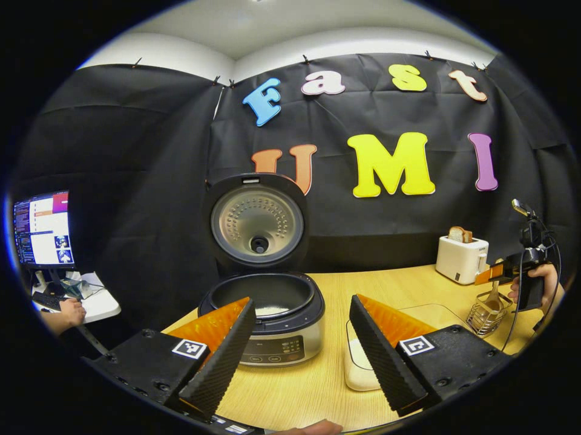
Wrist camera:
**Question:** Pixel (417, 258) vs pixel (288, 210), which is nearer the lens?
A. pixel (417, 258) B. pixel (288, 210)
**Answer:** B. pixel (288, 210)

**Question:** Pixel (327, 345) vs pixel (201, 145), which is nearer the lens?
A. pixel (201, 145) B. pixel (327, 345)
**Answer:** B. pixel (327, 345)

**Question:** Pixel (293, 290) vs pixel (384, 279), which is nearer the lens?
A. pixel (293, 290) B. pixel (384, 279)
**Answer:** A. pixel (293, 290)

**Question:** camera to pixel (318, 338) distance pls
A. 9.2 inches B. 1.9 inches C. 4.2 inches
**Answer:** A. 9.2 inches

